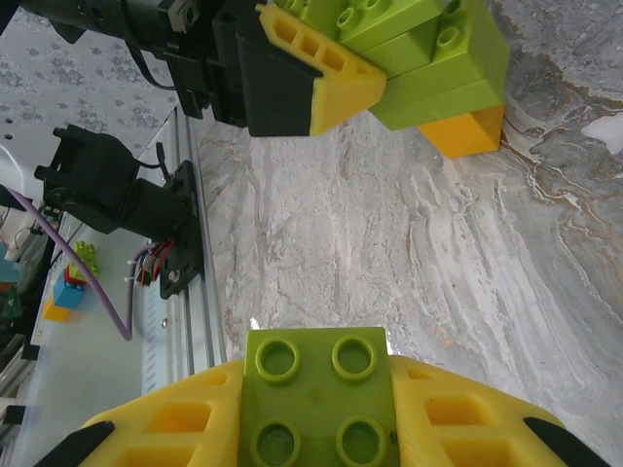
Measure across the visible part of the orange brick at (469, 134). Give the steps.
Real size ≈ 3.7 cm
Opposite edges: (434, 143), (501, 126)
Apparent size = √((501 - 434)² + (143 - 126)²) = 69 px
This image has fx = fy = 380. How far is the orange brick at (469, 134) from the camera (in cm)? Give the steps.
Depth = focal length · real size / apparent size = 380 · 3.7 / 69 = 20.4 cm
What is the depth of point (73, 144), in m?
0.362
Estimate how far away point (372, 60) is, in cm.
16.6
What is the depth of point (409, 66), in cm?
16.3
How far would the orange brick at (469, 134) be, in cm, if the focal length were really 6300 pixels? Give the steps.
Depth = focal length · real size / apparent size = 6300 · 3.7 / 69 = 337.8 cm
